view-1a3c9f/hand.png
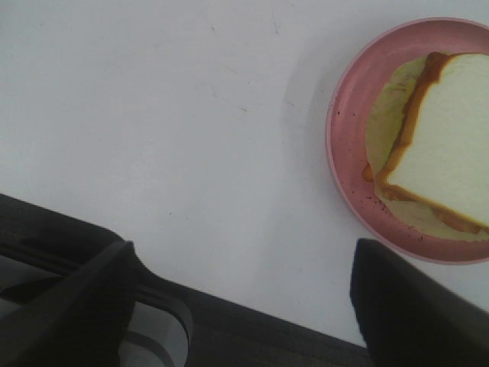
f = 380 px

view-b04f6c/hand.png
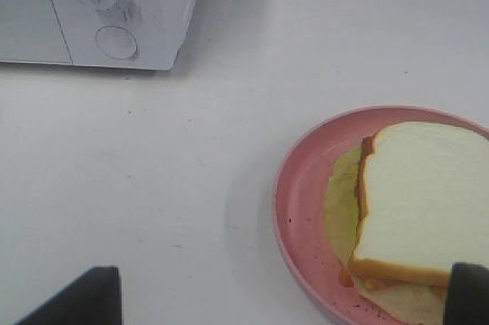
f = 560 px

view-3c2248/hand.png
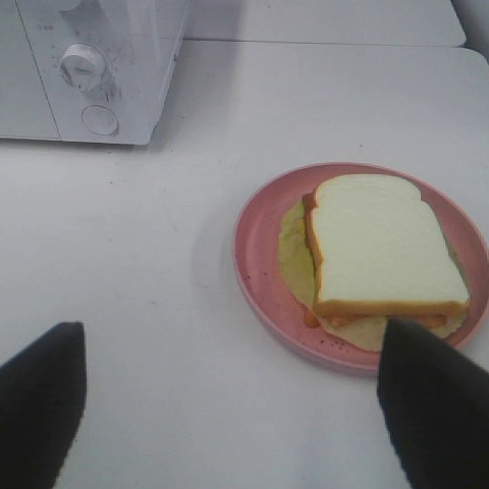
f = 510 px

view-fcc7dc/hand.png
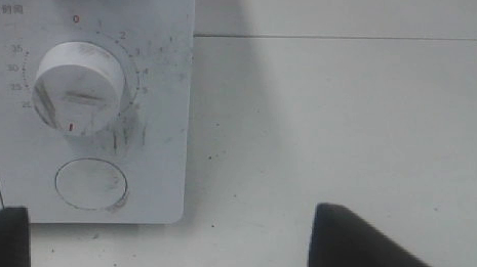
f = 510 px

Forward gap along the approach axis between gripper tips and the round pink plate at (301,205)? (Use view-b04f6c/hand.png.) About 289mm.
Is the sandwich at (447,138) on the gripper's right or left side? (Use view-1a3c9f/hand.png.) Right.
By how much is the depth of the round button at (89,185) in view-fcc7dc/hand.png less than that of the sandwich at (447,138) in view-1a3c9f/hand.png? 41mm.
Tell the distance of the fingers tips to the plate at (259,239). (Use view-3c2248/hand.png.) About 326mm.
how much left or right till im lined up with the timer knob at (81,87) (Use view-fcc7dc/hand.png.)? 34mm left.
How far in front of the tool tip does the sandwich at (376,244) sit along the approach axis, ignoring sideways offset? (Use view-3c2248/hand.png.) About 253mm.
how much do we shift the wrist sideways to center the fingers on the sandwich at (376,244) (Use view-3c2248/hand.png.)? 114mm right.
